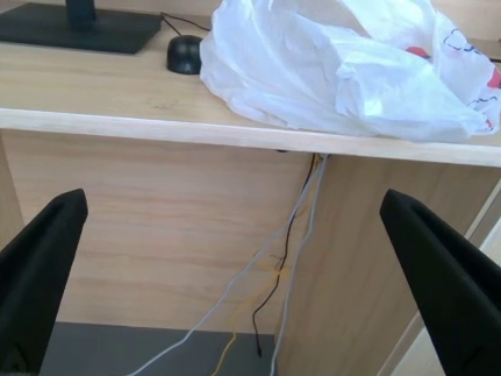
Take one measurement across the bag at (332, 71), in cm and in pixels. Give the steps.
True span ≈ 30.0 cm
Endpoints: (201, 71), (498, 71)
Span in pixels = 498 - 201 = 297 px
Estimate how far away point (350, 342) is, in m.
0.686
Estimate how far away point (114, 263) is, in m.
1.083
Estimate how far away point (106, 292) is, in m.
1.155
